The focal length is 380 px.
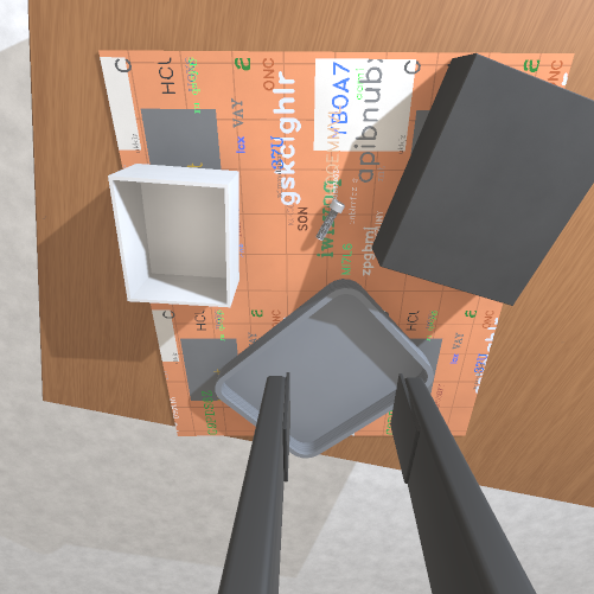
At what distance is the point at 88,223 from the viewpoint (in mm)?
359

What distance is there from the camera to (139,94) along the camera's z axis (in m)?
0.306

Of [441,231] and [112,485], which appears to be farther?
[112,485]

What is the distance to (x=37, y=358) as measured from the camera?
1.239 meters

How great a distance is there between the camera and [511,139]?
27.5 cm

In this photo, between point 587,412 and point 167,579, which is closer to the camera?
point 587,412

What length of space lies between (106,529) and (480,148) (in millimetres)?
2026

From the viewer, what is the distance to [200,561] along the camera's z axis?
1.789 metres

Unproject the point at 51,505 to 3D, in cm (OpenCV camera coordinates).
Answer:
(-100.9, 85.9, 159.7)

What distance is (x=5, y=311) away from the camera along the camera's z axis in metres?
1.156

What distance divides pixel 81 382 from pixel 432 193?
1.408ft

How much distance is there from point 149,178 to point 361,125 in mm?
174

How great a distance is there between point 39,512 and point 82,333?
1700mm

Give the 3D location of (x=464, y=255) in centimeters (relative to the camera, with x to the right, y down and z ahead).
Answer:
(14.1, -3.5, 31.9)

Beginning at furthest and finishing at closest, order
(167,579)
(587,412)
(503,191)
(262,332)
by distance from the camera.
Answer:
(167,579), (587,412), (262,332), (503,191)

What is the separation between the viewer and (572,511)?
1.604 m

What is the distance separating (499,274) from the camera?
327 mm
